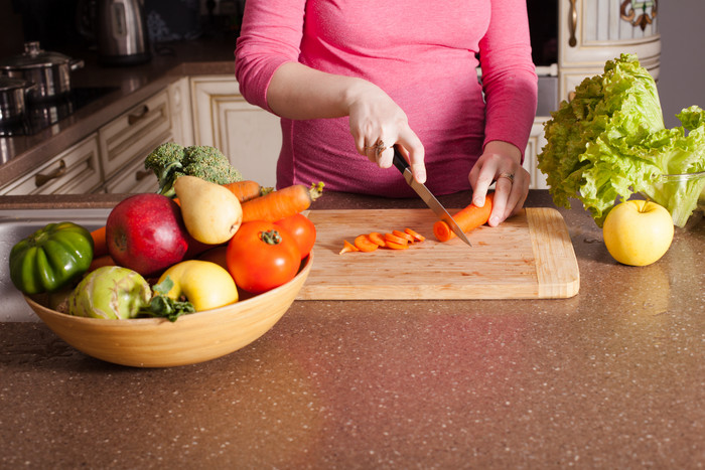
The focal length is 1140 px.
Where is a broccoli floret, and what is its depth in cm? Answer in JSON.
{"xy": [189, 165], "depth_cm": 135.1}
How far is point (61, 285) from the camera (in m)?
1.137
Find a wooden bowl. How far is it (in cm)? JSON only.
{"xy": [178, 332], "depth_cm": 108.3}
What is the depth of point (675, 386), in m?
1.100
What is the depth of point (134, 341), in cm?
108.5
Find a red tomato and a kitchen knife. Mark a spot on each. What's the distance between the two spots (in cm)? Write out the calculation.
Red tomato: pixel (262, 257), depth ~ 111.6 cm
Kitchen knife: pixel (427, 195), depth ~ 148.2 cm
Difference in the image plane ~ 19.9 cm
Depth difference = 148.2 - 111.6 = 36.6 cm
Straight-line distance = sqrt(difference in the image plane**2 + depth difference**2) = sqrt(19.9**2 + 36.6**2) = 41.7 cm
